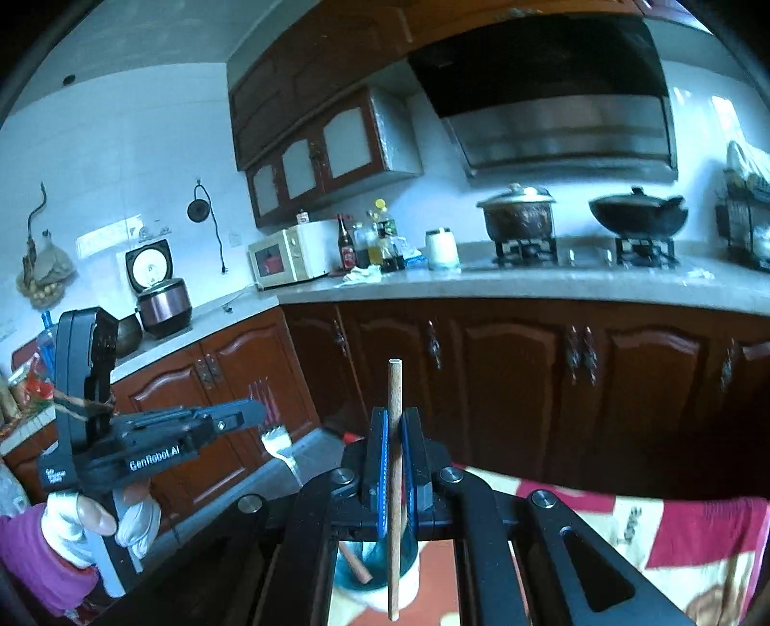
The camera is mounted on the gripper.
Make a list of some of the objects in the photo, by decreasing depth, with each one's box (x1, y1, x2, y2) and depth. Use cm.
1. white microwave: [248, 220, 340, 289]; 138.0 cm
2. dark glass bottle: [336, 214, 356, 272]; 129.5 cm
3. metal cooking pot: [137, 278, 192, 339]; 94.1 cm
4. white canister: [425, 227, 459, 270]; 90.7 cm
5. metal cooking pot: [476, 183, 555, 243]; 71.1 cm
6. gas stove: [463, 237, 687, 271]; 63.7 cm
7. white canister: [334, 534, 420, 612]; 23.3 cm

